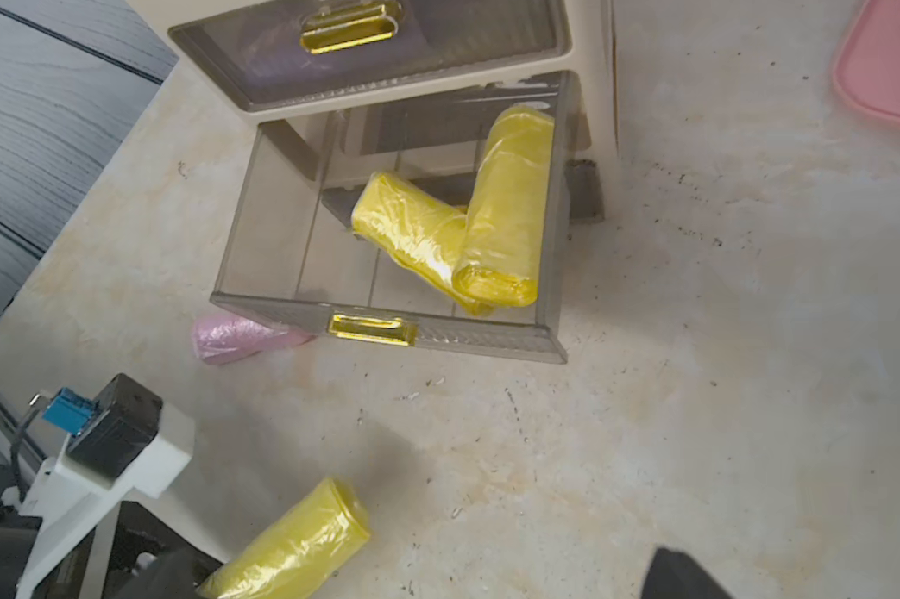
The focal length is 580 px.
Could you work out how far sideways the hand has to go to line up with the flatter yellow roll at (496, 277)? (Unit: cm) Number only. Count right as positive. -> +3.2
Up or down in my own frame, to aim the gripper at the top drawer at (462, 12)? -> up
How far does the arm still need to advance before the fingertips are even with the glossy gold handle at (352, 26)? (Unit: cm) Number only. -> 21.5
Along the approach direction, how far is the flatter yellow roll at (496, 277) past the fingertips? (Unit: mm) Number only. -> 176
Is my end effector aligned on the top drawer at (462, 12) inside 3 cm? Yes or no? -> No.
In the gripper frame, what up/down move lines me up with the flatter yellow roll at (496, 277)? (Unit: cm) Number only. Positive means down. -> +5.3
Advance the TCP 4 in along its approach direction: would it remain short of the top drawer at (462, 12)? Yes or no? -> Yes.
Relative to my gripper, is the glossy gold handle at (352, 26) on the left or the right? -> left
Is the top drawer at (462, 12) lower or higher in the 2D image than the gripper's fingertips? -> Higher.
